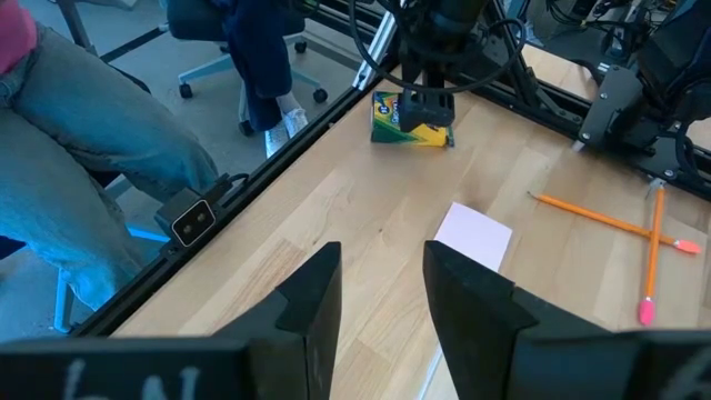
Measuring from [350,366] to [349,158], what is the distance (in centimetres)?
25.5

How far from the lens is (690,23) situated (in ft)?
1.202

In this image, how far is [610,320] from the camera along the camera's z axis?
372mm

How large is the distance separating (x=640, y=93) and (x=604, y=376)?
546 millimetres

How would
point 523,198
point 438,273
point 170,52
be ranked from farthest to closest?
point 170,52, point 523,198, point 438,273

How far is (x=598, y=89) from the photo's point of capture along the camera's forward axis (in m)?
0.544

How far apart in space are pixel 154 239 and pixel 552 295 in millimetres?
1218

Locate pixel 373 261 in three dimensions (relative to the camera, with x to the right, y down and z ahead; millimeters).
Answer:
(19, 71, 396)

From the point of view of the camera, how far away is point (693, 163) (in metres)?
0.466

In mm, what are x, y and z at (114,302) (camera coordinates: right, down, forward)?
(-241, 106, 355)

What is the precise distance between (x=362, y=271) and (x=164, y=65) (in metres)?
1.971

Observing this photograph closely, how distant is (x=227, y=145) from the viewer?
1.574 metres

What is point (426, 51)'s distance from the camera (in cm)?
38.7

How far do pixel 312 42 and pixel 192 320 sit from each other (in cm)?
194.7

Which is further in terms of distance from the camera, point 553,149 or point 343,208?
point 553,149

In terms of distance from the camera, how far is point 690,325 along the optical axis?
0.374 meters

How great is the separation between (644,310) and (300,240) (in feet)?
1.232

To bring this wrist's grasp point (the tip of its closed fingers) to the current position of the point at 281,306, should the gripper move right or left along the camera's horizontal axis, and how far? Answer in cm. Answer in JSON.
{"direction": "left", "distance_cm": 2.4}

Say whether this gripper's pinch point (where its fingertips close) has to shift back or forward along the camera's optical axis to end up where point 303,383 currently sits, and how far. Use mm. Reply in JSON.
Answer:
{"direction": "back", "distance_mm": 52}

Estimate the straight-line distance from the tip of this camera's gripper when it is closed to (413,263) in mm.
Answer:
298

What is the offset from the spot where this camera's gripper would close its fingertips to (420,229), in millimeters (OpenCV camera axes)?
(65, 20, 313)

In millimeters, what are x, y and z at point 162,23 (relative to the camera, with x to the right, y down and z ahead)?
(-1176, -1050, 2158)

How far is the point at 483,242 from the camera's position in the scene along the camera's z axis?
413 mm

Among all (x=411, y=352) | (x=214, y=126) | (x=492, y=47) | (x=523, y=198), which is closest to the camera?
(x=411, y=352)

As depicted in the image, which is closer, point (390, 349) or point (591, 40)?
point (390, 349)

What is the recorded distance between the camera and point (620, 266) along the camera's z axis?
1.341ft

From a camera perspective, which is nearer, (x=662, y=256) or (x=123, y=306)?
(x=123, y=306)
